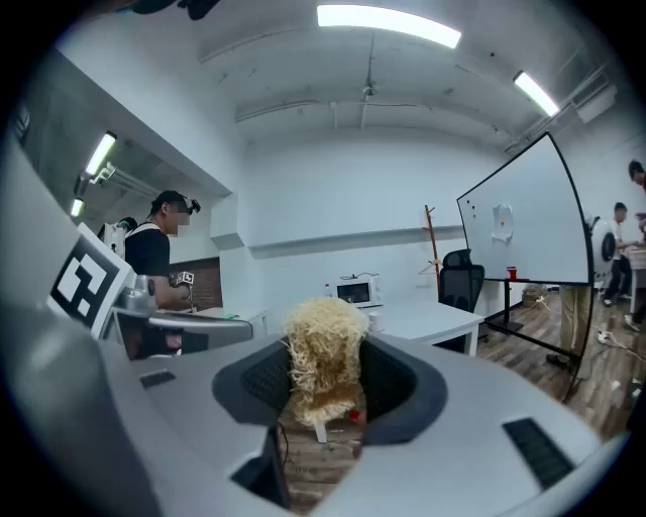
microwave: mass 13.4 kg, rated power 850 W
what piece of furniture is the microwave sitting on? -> A white table
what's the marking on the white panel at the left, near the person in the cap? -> Black and white square fiducial-style pattern
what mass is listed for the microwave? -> The microwave's listed mass is 13.4 kg.
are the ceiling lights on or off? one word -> On
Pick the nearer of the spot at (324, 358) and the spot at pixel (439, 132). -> The spot at (324, 358)
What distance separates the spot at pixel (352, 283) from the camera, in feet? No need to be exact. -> 4ft
